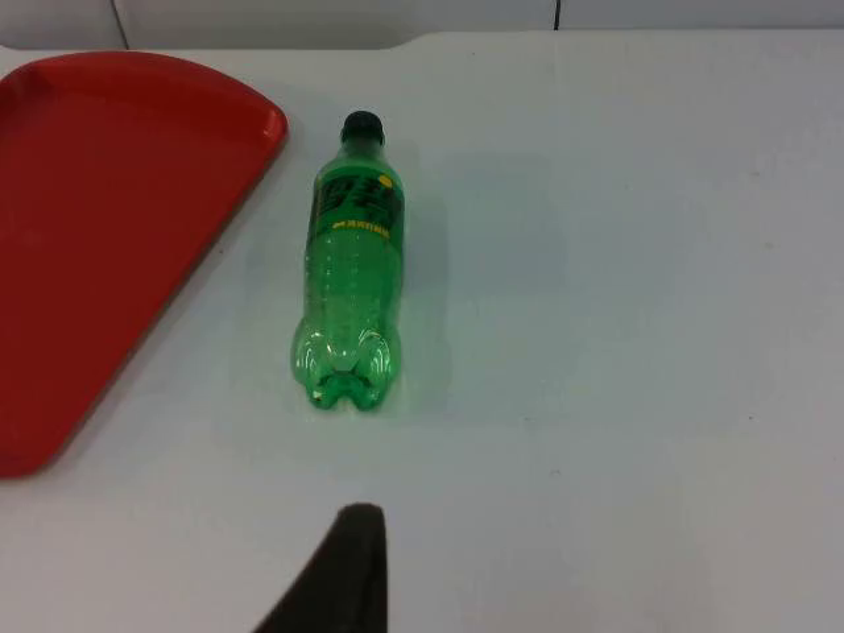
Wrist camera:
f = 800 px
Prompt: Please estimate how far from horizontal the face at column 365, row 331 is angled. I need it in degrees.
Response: 21

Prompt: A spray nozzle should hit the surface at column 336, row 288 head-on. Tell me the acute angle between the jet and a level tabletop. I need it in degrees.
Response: 80

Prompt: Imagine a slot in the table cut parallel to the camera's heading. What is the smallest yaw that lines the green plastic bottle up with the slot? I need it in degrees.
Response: 3

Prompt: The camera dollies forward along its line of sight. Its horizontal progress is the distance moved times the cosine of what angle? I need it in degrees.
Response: 49

